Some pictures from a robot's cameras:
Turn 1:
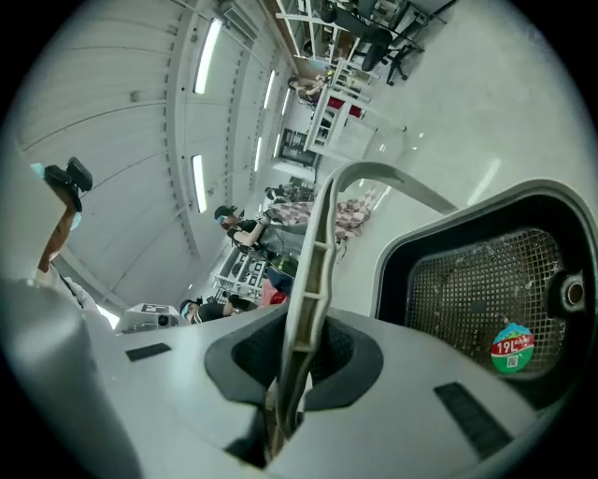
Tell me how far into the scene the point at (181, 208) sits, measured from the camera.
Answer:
approx. 2.36 m
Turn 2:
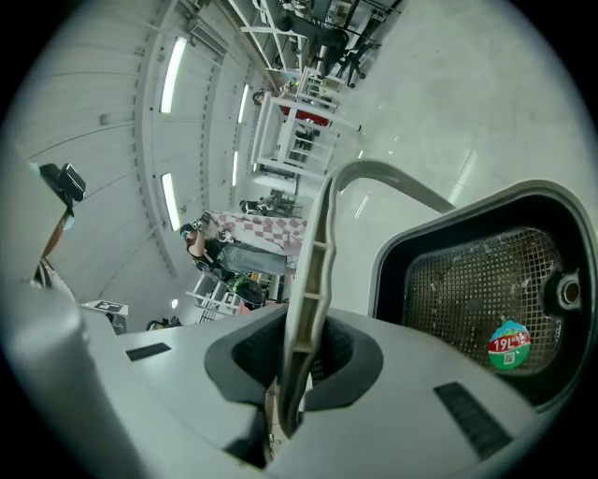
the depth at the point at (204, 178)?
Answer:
approx. 3.67 m
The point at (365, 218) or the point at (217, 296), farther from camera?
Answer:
the point at (217, 296)
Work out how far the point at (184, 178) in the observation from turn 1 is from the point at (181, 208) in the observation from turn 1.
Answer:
approx. 0.63 m
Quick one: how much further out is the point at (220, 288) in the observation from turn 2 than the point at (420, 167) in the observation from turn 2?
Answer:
approx. 2.41 m
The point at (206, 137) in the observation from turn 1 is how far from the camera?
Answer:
approx. 2.45 m
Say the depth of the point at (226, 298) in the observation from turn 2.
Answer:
approx. 2.79 m
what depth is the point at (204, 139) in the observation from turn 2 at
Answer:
approx. 2.97 m
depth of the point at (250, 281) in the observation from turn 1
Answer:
approx. 3.03 m
